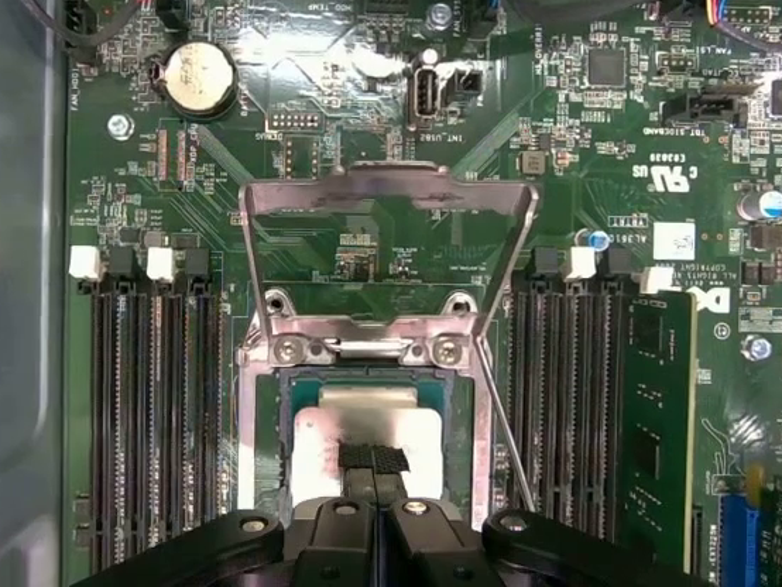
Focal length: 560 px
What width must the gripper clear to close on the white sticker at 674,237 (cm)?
Approximately 1.4 centimetres.
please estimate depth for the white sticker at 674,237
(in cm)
It's roughly 17.4 centimetres from the lens.
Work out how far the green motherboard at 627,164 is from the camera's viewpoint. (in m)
Roughly 0.173 metres.
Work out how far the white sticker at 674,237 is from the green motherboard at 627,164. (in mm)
~27 millimetres
